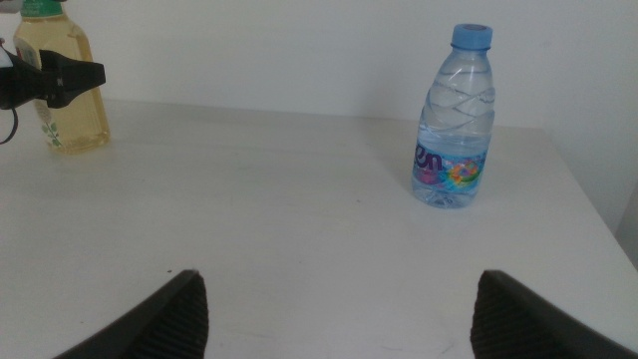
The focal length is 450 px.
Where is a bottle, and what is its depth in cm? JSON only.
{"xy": [457, 114], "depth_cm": 38.5}
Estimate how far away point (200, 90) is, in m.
0.652
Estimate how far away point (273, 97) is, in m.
0.640
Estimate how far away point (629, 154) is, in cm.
59.9
